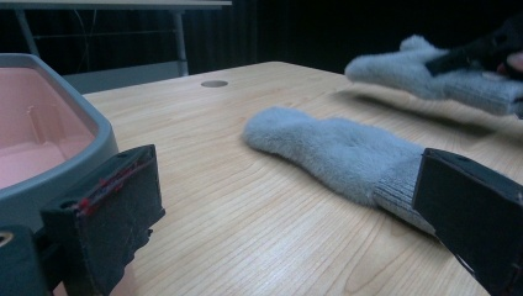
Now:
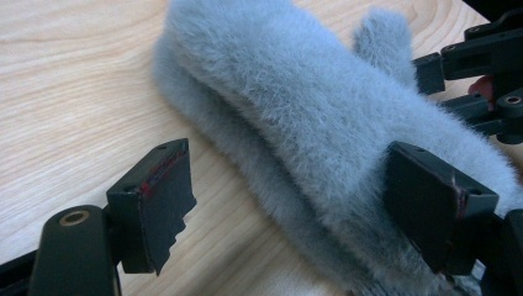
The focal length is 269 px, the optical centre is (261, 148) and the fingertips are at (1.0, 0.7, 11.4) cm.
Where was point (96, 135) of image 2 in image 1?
[222, 162]
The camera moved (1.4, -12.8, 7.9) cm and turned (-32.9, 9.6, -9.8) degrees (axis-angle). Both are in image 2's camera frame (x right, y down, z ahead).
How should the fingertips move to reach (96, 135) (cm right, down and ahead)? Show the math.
In image 1: (222, 162)
Lens distortion: small
With the camera's turn undone = (222, 162) rotated by (32.9, -9.6, 9.8) degrees = (176, -23)
Disparity in y = -23 - 135 = -158 px
Pixels from centre = -23 - 148 = -171 px
Depth = (focal length * move down - pixels from centre * move ahead) / disparity = (269 * (-12.8) - (-171) * 7.9) / (-158) = (-3443.2 - (-1350.9)) / (-158) = -2092.3 / (-158) = 13.2 cm
Right of the camera = (x - centre x) * depth / focal length = (96 - 261) * 13.2 / 269 = -8.1 cm
Down from the camera = (y - centre y) * depth / focal length = (135 - 148) * 13.2 / 269 = -0.6 cm
Offset = (right, down, depth) - fingertips = (-8.1, -0.6, 13.2) - (1.0, 0.7, 11.4) = (-9.1, -1.3, 1.8) cm
Between the fingers? no
